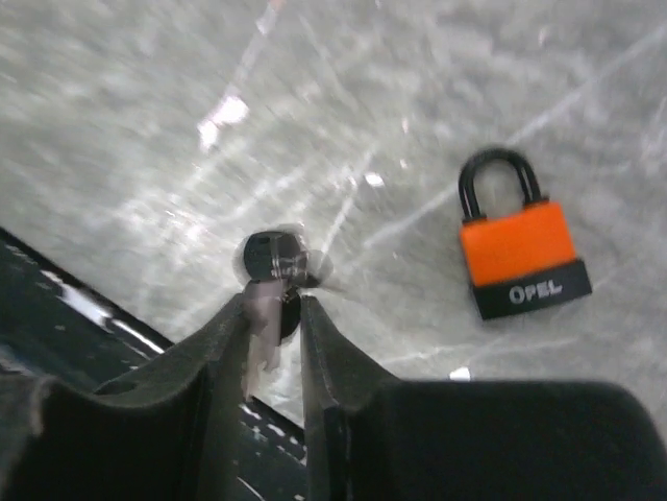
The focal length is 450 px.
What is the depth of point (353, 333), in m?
0.232
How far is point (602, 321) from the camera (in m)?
0.206
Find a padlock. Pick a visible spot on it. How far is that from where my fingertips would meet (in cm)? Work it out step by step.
Where the fingertips would meet: at (274, 305), depth ≈ 14.9 cm
Padlock: at (527, 268), depth ≈ 18.9 cm
Forward = object depth − fingertip depth = 18.9 − 14.9 = 4.0 cm
Right of the fingertips ≈ 10.5 cm
Down from the fingertips ≈ -1.0 cm
Total distance = √(forward² + right² + down²) = √(4.0² + 10.5² + (-1.0)²) = 11.3 cm
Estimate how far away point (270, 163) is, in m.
0.229
